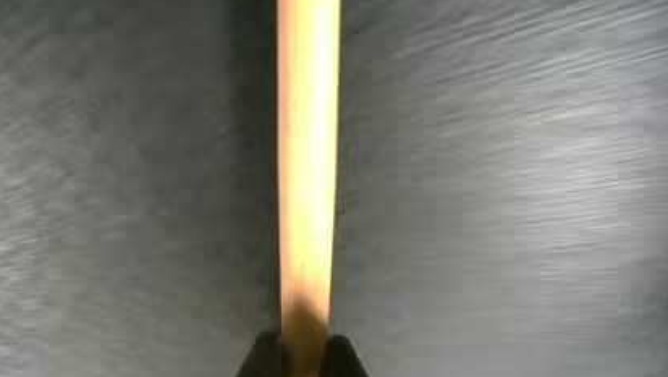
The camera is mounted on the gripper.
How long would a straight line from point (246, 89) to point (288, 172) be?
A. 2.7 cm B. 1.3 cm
B. 1.3 cm
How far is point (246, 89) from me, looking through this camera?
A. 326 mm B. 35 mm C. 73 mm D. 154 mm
C. 73 mm
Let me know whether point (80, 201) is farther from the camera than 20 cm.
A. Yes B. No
B. No
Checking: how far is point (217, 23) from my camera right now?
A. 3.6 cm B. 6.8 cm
B. 6.8 cm
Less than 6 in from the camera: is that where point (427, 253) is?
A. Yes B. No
A. Yes
